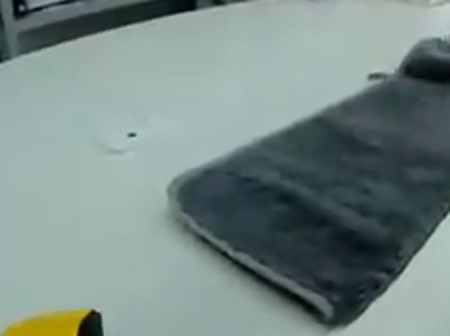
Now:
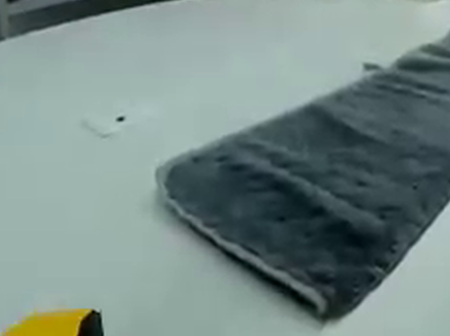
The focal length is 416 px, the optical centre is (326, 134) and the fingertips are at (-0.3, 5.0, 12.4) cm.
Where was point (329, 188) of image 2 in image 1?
[336, 198]
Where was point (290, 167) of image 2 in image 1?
[297, 178]
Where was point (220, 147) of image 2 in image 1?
[230, 160]
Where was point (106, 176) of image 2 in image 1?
[116, 191]
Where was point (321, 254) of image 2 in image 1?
[328, 262]
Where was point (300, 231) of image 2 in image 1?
[307, 240]
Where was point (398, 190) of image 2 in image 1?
[402, 197]
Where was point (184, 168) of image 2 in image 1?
[196, 182]
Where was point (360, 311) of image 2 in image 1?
[366, 316]
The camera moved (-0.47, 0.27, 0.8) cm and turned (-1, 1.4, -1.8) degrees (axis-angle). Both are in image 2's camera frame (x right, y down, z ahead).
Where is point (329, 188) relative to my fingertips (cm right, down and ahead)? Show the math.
In image 1: (336, 198)
Lens distortion: small
With the camera's turn undone = (336, 198) rotated by (1, -1.4, 1.8) degrees = (324, 191)
Disparity in x = 324 - 329 = -5 px, too small to triangulate
Depth by eye ~ 29.5 cm
Right of the camera = (x - centre x) * depth / focal length = (329 - 326) * 29.5 / 416 = 0.2 cm
Down from the camera = (y - centre y) * depth / focal length = (188 - 134) * 29.5 / 416 = 3.8 cm
Offset = (right, down, depth) - fingertips = (0.2, 3.8, 29.5) - (-0.3, 5.0, 12.4) = (0.5, -1.2, 17.1) cm
Would closing now pinch that exact spot? no
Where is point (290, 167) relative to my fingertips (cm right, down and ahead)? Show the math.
In image 1: (297, 178)
Lens distortion: small
With the camera's turn undone = (297, 178) rotated by (1, -1.4, 1.8) degrees = (286, 170)
Disparity in x = 286 - 290 = -4 px, too small to triangulate
Depth by eye ~ 31.5 cm
Right of the camera = (x - centre x) * depth / focal length = (290 - 326) * 31.5 / 416 = -2.7 cm
Down from the camera = (y - centre y) * depth / focal length = (167 - 134) * 31.5 / 416 = 2.5 cm
Offset = (right, down, depth) - fingertips = (-2.7, 2.5, 31.5) - (-0.3, 5.0, 12.4) = (-2.4, -2.5, 19.1) cm
Would closing now pinch that exact spot? no
